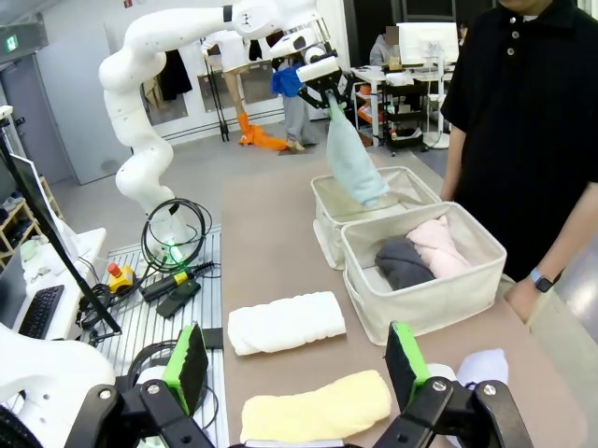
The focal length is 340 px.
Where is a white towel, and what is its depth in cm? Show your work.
Position in the image: (285, 324)
Opposite edges: (229, 337), (340, 311)
Size in the image = √((340 − 229)² + (337 − 311)²) = 114 px
Physical size ≈ 21.2 cm
Distance = focal length × physical size ÷ size in the image = 340 × 21.2 ÷ 114 = 63.2 cm
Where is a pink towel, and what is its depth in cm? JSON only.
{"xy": [433, 240], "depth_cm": 69.5}
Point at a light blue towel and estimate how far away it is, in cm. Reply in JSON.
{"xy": [356, 173], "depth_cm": 71.0}
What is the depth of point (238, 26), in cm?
60.1
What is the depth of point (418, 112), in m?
3.07
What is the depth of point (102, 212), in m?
3.17
